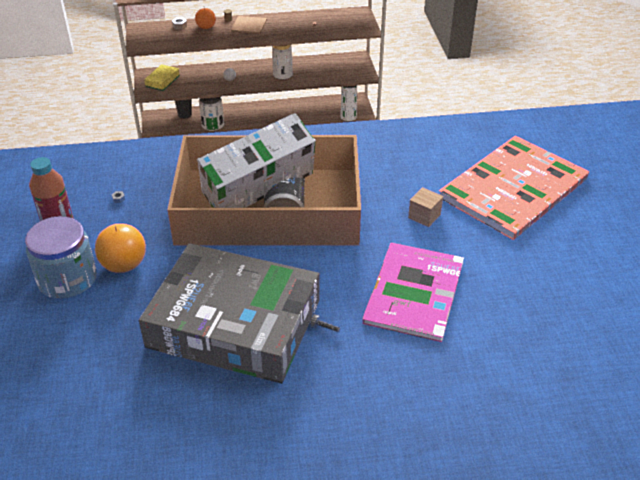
From this vantage point, how far off is the box located at (232, 312)? I need it in metres. ~1.11 m.
Estimate the distance that separates the point at (518, 139) and the jar located at (60, 257). I need it in metres. ~0.84 m.
Along the viewing direction, how far away is the jar located at (60, 257)? I need it in metres. ~1.16 m.
